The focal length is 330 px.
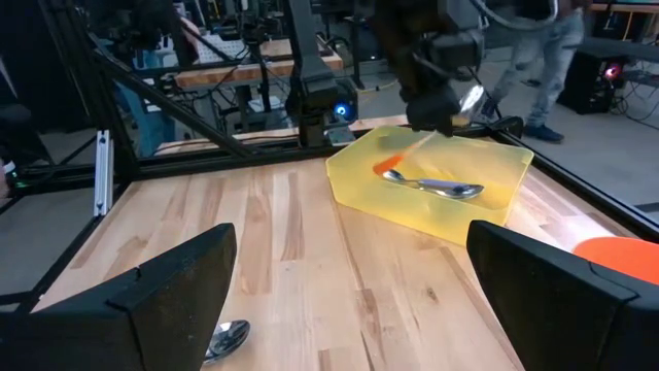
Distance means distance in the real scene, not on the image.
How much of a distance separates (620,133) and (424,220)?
10.151 ft

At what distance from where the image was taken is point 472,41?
400mm

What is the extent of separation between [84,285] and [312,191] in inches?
13.04

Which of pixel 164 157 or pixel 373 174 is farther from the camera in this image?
pixel 164 157

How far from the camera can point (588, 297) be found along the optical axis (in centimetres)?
6.5

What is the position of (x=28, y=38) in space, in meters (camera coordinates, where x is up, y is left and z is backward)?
(1.408, 2.897, -3.223)

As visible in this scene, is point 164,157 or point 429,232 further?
point 164,157

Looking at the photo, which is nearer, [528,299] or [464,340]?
[528,299]

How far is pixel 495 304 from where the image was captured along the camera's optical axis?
94 millimetres

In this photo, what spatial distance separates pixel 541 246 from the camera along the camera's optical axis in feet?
0.278

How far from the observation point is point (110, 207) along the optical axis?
1.845 ft

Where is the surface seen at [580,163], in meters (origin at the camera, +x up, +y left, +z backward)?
(0.146, -1.703, -2.261)

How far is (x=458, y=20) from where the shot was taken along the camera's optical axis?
361 mm

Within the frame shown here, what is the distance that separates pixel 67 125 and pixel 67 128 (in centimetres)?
3.7

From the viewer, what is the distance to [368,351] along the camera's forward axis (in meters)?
0.308

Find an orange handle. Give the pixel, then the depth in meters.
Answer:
[397,161], 0.617 meters

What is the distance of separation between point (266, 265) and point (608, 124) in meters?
3.425

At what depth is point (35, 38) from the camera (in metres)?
3.247
